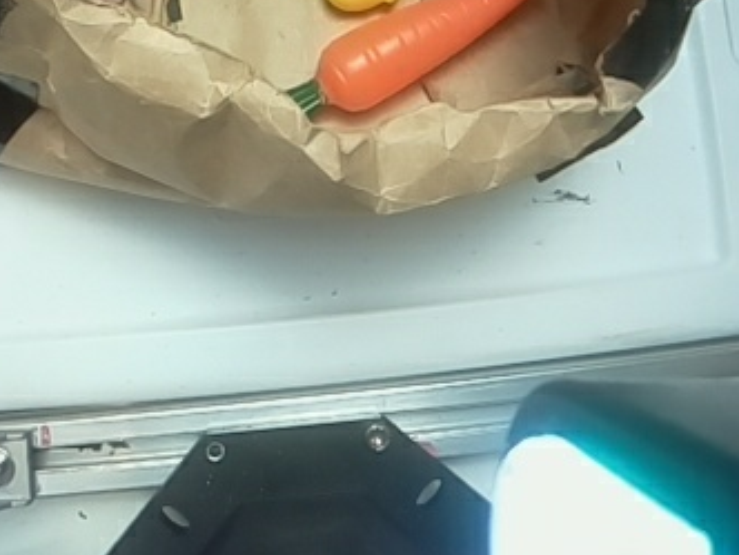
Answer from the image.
Depth ordering question: the point at <530, 114> in front of the point at <1, 235> relative to the camera? Reply YES or NO.
YES.
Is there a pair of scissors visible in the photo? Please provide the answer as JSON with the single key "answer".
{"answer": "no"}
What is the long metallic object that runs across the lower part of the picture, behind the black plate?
A metal rail
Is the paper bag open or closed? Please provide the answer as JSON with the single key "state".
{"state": "open"}
